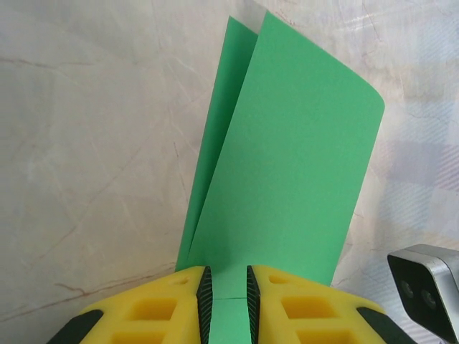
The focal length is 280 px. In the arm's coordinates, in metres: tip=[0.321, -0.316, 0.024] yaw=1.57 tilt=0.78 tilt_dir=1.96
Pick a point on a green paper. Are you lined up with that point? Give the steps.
Green paper: at (239, 42)
Where the gripper would land, going straight down: (217, 273)
Gap right in the picture ≈ 0.010 m
Gap up in the picture ≈ 0.075 m
Picture right, in the arm's axes = (cos(yaw), sin(yaw)) = (cos(1.57), sin(1.57)) = (0.001, 1.000)
Picture up, in the arm's axes = (-sin(yaw), cos(yaw)) = (-1.000, 0.001)
Move = gap right × picture right + gap up × picture up = 0.010 × (0.001, 1.000) + 0.075 × (-1.000, 0.001) = (-0.075, 0.010) m
Goal = tip + move = (0.321, -0.316) + (-0.075, 0.010) = (0.246, -0.306) m
Length of the move = √((-0.075)² + 0.010²) = 0.076 m
Lined up (within 0.02 m)? 0.076 ≥ 0.02, so no
